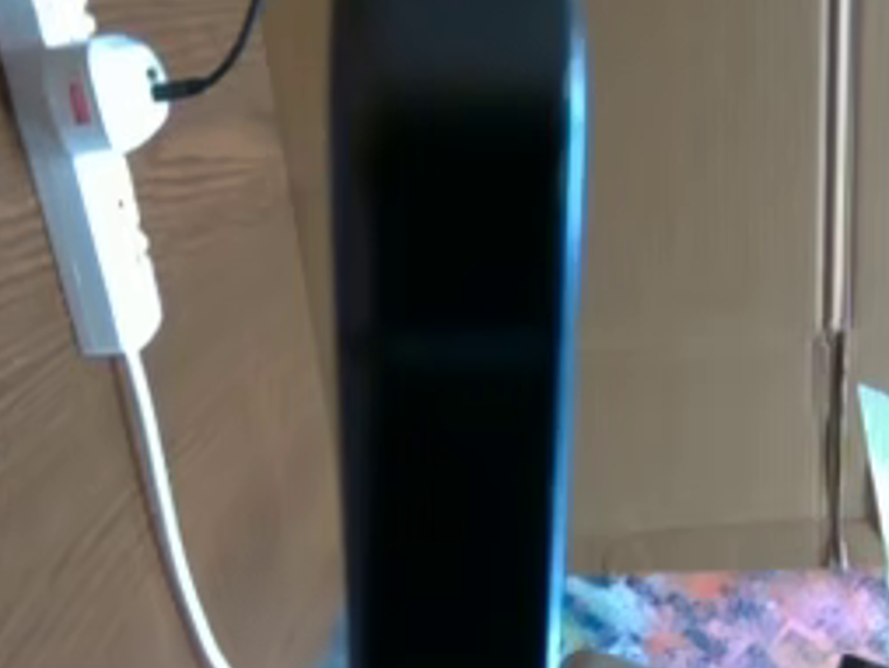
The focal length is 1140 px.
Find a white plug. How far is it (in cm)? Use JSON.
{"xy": [85, 75], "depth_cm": 50.5}
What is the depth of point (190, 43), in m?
0.743
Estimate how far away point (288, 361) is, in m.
0.907
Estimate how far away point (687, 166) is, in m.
0.889
